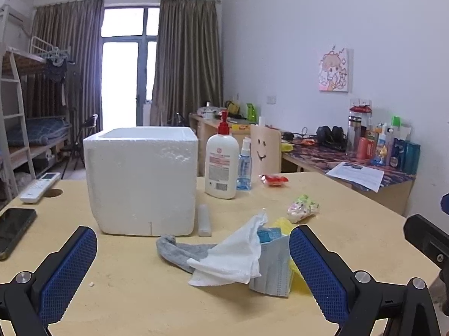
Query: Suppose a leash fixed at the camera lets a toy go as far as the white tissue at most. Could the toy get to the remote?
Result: no
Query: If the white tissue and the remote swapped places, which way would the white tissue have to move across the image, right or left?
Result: left
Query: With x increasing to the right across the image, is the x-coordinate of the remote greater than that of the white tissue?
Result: no
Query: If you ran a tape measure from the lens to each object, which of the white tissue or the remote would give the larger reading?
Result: the remote
